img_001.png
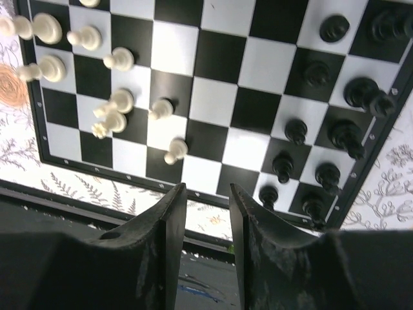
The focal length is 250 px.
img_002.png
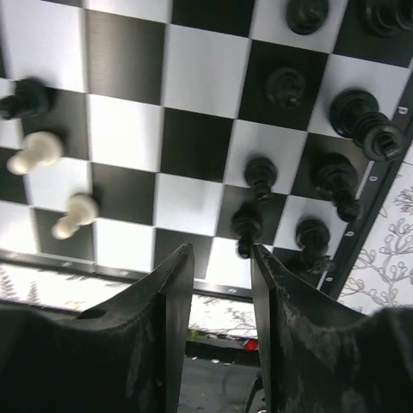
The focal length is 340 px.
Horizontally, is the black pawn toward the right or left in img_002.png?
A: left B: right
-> A
